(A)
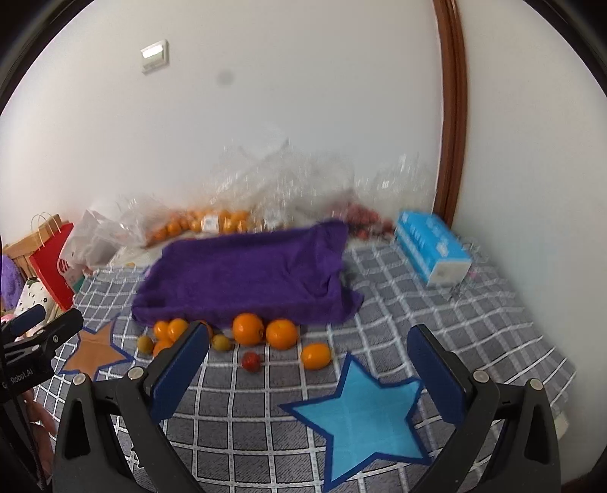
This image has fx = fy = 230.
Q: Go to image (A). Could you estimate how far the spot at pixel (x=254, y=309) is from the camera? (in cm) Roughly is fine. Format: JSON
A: {"result_cm": 30}
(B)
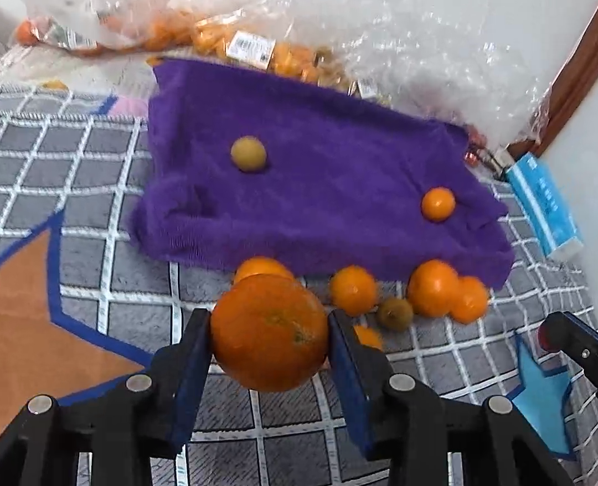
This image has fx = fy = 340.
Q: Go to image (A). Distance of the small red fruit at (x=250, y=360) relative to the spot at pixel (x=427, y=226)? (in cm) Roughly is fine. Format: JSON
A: {"result_cm": 37}
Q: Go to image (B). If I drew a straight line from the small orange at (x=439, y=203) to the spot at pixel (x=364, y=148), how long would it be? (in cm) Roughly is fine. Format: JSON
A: {"result_cm": 10}
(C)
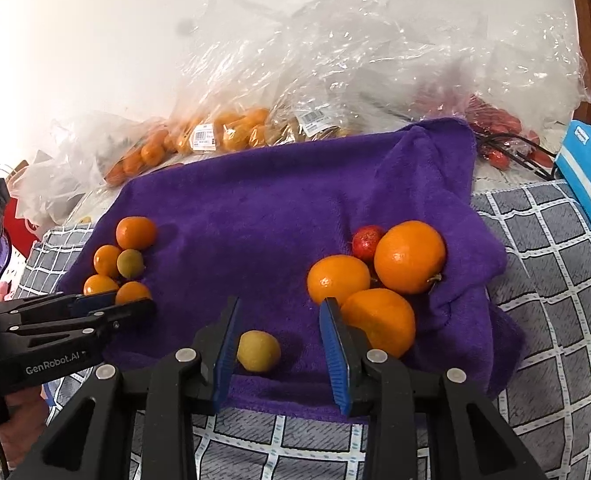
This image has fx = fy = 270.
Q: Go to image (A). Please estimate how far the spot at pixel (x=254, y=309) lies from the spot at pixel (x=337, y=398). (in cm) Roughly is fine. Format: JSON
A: {"result_cm": 16}
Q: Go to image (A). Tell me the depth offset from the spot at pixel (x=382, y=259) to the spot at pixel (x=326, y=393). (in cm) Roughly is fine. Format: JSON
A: {"result_cm": -19}
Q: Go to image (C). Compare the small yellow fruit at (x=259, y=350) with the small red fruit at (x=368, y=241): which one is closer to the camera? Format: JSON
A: {"result": "small yellow fruit"}
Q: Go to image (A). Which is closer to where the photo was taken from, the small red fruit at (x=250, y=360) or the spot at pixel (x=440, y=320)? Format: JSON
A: {"result": "small red fruit at (x=250, y=360)"}
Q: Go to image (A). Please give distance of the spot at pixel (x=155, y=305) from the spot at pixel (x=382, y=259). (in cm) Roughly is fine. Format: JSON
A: {"result_cm": 41}
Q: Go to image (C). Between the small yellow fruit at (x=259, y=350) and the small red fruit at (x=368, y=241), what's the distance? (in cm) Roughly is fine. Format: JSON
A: {"result_cm": 9}
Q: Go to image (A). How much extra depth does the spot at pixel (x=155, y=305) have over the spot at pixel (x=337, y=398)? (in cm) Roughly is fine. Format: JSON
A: {"result_cm": 10}
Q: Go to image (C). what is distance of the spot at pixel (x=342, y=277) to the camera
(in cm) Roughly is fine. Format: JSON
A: {"result_cm": 14}
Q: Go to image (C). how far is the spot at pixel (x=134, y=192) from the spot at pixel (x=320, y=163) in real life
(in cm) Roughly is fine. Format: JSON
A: {"result_cm": 22}
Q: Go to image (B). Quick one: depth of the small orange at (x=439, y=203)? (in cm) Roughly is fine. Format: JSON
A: {"result_cm": 31}
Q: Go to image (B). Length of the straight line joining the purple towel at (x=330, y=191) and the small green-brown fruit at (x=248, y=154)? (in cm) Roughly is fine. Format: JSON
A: {"result_cm": 8}
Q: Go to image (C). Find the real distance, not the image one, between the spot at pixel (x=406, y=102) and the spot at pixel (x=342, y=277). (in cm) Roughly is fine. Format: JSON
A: {"result_cm": 20}
